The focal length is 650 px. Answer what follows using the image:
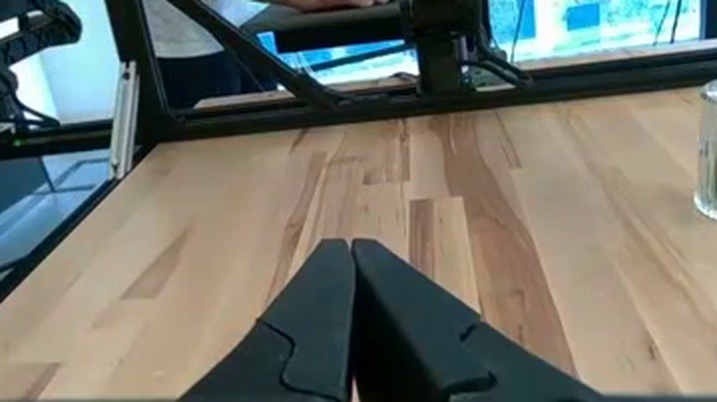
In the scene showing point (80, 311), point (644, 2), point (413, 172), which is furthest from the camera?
point (644, 2)

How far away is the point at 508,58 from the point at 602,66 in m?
0.11

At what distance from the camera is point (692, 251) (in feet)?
1.47

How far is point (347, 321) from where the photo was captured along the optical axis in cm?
7.7

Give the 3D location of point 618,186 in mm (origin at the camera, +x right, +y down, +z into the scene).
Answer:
(209, -13, 548)

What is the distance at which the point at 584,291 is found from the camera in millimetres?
421

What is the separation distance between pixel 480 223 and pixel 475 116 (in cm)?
26.1

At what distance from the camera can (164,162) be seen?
2.398 ft

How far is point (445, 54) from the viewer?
744 mm

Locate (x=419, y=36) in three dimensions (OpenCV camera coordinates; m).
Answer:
(0.067, -0.188, 0.736)

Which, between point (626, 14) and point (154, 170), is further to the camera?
point (626, 14)

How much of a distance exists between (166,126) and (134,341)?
426mm

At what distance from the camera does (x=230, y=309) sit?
44.2 cm

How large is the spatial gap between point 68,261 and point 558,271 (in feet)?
1.27

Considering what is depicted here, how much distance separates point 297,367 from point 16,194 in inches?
132.38

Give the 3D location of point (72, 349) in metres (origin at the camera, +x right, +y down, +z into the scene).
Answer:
(-0.189, 0.098, 0.417)

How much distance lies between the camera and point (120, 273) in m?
0.51

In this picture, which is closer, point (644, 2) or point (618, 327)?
point (618, 327)

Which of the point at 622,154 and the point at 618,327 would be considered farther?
the point at 622,154

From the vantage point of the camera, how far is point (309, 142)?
0.73 m

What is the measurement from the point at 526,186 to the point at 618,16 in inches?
112.44

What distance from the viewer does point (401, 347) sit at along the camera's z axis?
0.07 metres

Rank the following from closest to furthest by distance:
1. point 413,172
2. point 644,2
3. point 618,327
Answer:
point 618,327
point 413,172
point 644,2
